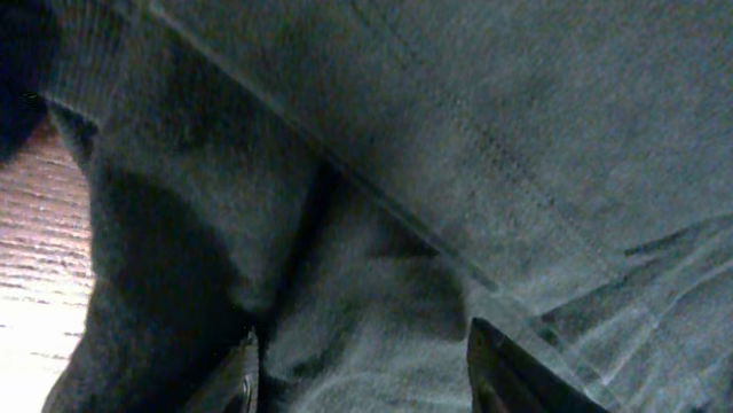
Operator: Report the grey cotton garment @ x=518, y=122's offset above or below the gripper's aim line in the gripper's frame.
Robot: Up: 5.3 cm
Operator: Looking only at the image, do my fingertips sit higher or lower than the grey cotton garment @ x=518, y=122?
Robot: Lower
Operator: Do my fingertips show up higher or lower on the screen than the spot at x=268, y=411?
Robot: Higher
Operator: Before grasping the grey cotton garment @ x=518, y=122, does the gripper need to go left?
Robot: No
